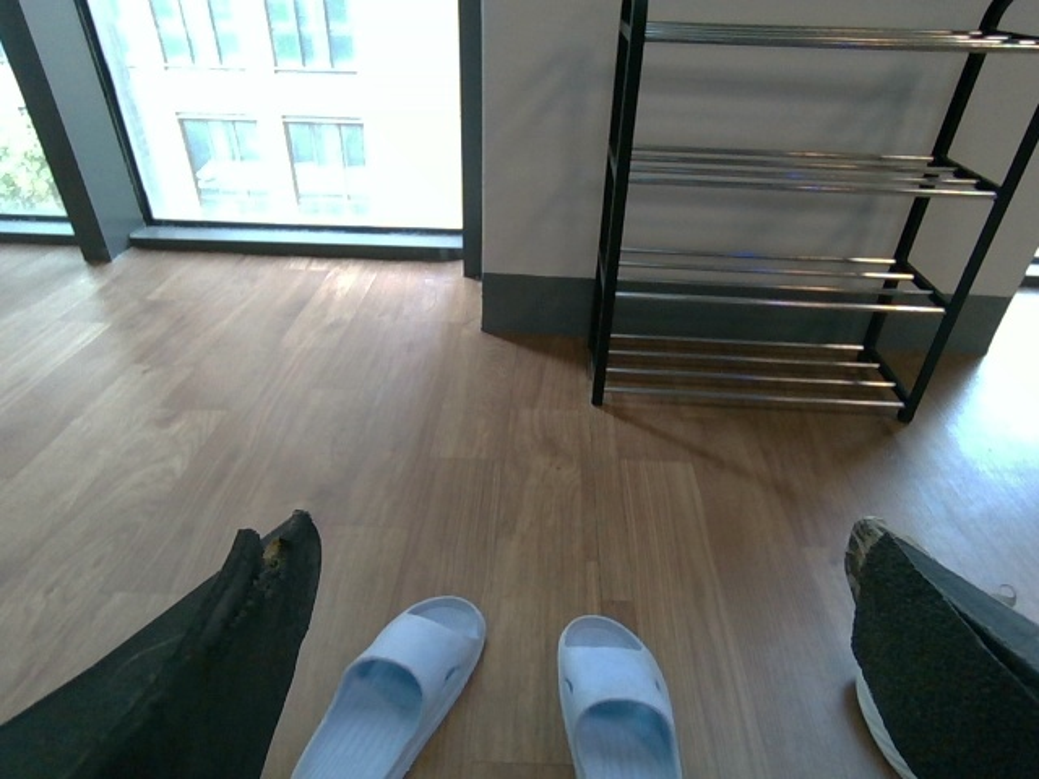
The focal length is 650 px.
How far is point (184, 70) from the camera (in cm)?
170.7
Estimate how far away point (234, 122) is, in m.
1.776
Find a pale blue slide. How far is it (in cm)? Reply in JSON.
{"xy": [398, 690], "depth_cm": 58.8}
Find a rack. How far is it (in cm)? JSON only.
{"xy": [846, 372], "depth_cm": 111.3}
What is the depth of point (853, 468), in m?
0.871
